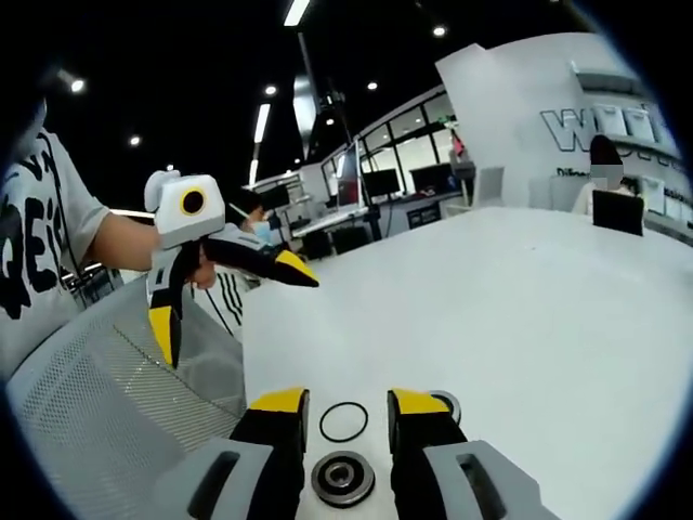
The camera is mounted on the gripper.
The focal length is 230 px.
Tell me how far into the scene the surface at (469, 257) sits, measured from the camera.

44.6 cm.

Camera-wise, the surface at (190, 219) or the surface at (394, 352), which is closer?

The surface at (190, 219).

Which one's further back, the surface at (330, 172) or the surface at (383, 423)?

The surface at (330, 172).

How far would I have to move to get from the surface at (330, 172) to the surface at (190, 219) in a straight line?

464.7 cm.

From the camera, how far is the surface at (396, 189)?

272.1 cm.

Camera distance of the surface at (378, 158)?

413.8 cm.

